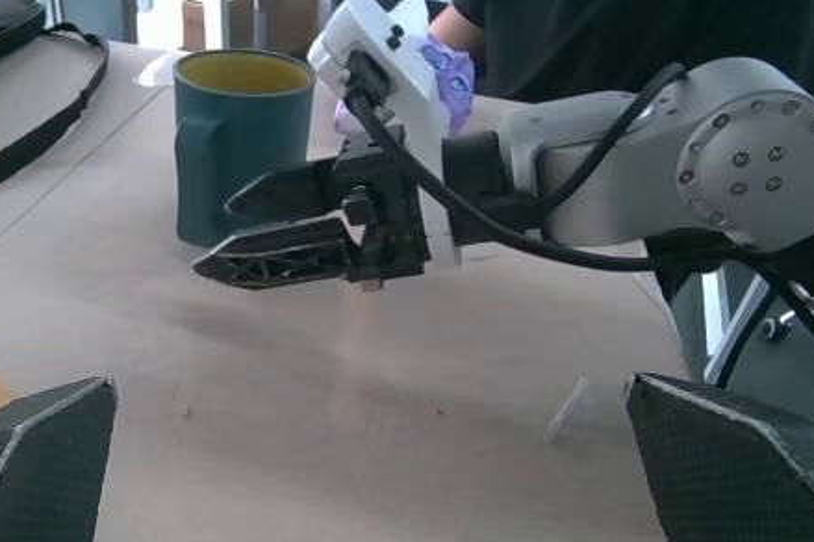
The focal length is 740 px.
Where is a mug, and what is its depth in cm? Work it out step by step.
Pixel: (241, 103)
Endpoints: (177, 148), (306, 148)
Size in pixels = 306 - 177 = 129 px
Real size ≈ 7.1 cm
Depth = focal length · real size / size in pixels = 740 · 7.1 / 129 = 40.7 cm
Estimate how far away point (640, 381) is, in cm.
9.7
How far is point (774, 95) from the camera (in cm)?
25.5
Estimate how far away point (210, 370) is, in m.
0.344
